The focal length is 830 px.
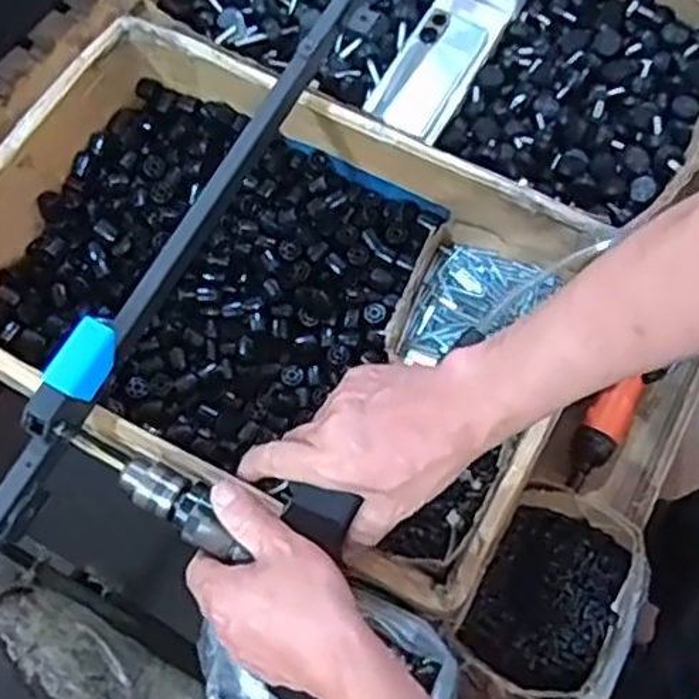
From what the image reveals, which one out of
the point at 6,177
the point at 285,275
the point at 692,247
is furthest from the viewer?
the point at 285,275

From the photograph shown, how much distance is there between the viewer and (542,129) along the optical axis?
2.832 ft

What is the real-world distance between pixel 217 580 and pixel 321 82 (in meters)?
0.555

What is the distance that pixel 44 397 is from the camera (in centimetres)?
57.2

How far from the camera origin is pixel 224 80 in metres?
0.790

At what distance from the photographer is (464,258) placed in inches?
32.53

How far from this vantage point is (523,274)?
809mm

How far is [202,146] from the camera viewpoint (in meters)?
0.827

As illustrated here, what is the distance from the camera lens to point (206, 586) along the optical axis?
21.39 inches

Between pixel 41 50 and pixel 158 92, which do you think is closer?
pixel 158 92

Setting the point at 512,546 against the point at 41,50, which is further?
the point at 41,50

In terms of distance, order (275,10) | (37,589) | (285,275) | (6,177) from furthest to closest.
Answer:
1. (275,10)
2. (285,275)
3. (6,177)
4. (37,589)

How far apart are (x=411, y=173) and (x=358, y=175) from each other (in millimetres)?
82

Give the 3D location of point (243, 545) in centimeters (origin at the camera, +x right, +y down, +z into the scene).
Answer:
(-7.0, 12.8, 55.7)

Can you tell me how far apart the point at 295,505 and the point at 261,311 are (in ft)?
0.953

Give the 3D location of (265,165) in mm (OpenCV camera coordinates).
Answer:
(-84, -185, 822)

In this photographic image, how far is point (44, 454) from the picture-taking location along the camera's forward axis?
58.6 centimetres

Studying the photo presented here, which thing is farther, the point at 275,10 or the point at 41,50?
the point at 41,50

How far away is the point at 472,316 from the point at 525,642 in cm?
29.8

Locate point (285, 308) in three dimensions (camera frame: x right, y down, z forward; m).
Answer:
(-0.063, -0.041, 0.822)

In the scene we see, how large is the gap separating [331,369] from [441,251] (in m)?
0.163

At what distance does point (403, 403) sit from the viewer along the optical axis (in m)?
0.539

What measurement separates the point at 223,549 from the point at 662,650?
1.412 feet
